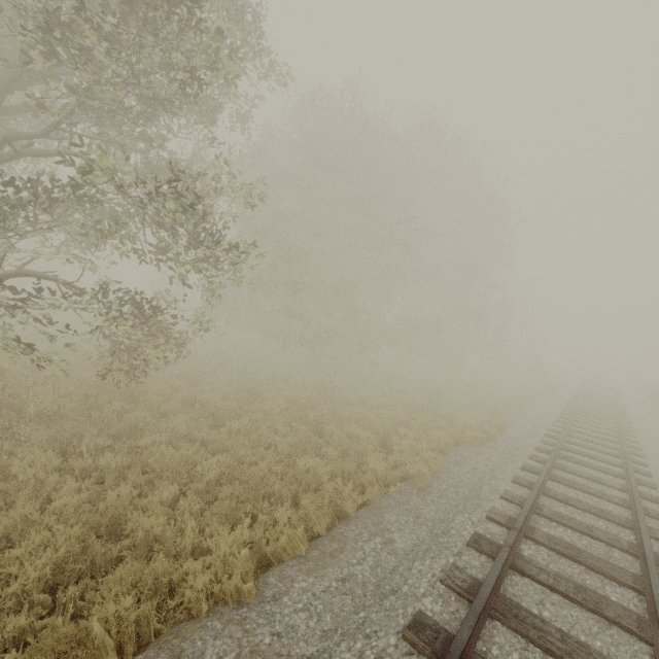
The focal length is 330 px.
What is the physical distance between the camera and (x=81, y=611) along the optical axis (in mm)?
3672

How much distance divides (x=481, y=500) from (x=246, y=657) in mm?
4743

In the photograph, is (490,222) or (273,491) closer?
(273,491)

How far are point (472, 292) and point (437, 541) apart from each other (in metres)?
23.4

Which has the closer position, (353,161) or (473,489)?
(473,489)

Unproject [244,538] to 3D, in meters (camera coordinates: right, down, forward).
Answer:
(-1.12, 2.75, 4.35)

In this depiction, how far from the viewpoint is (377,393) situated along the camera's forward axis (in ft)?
47.8

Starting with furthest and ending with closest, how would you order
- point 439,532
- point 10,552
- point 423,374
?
1. point 423,374
2. point 439,532
3. point 10,552

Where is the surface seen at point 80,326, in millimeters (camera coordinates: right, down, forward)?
(-15353, -159, 20344)

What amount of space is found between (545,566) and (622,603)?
0.82m

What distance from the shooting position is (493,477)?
7.25m

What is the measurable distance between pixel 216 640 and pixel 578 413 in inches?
680

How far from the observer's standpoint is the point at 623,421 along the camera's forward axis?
14.8m

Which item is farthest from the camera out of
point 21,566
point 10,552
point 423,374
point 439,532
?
point 423,374

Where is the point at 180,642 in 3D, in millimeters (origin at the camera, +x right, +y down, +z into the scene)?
(-1394, 2929, 3088)

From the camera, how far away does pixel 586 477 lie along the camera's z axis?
7770mm

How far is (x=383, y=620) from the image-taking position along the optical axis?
3393 mm

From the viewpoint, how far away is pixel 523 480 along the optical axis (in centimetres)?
707

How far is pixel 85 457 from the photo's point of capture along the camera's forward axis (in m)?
6.35

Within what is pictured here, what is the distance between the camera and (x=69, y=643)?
2982 mm

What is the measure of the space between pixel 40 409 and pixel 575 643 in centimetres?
1011

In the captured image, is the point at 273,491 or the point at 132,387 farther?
the point at 132,387

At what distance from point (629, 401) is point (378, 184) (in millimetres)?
22414
